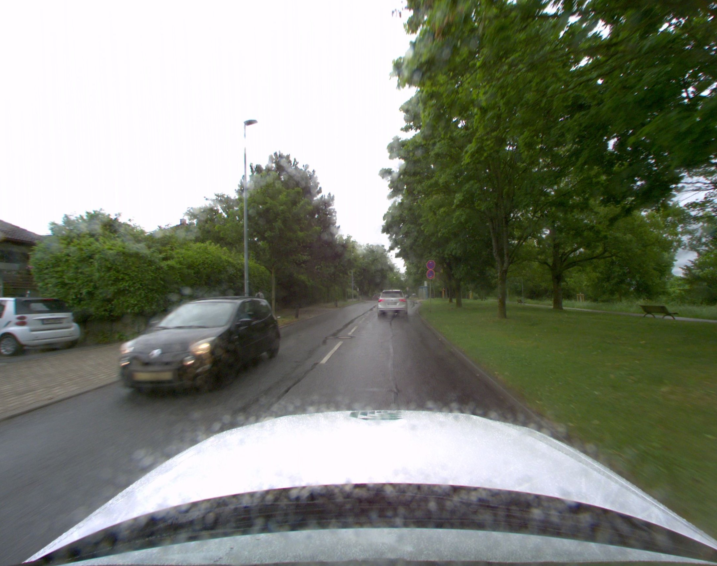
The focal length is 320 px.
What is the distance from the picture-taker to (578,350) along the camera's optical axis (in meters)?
5.99

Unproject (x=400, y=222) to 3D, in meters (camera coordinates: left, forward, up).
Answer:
(-3.23, 23.93, 4.51)

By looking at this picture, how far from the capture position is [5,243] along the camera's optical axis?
20.9 meters

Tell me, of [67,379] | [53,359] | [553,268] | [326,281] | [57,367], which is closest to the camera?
[67,379]

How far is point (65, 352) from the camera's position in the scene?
328 inches

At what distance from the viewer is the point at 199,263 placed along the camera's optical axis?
13398 mm

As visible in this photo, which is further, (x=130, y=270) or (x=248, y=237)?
(x=248, y=237)

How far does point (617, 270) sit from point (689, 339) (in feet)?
90.7

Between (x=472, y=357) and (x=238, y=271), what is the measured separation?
14.1m

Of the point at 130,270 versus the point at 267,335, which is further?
the point at 130,270

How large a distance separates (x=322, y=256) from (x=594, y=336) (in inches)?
799

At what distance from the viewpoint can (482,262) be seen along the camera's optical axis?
1952 cm

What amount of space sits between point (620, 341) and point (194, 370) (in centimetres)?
844

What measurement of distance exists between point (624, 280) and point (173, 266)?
35468mm

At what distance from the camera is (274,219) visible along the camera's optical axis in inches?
621

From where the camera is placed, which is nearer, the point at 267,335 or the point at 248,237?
the point at 267,335

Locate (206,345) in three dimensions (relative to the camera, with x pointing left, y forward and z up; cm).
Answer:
(265, 566, -108)

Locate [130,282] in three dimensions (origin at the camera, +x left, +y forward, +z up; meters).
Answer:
(7.43, 10.72, 0.02)

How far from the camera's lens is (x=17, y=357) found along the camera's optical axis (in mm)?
8356

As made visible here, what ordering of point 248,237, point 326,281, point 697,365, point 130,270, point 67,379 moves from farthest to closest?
point 326,281 → point 248,237 → point 130,270 → point 67,379 → point 697,365

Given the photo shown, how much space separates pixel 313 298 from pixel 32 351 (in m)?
25.1

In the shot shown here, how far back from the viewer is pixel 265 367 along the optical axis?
6.51 meters

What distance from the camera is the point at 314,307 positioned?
30064 mm
